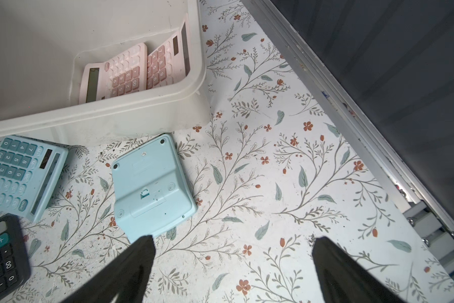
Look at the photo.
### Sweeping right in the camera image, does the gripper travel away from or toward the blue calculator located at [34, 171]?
away from

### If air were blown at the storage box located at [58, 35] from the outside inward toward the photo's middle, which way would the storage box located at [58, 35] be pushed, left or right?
right

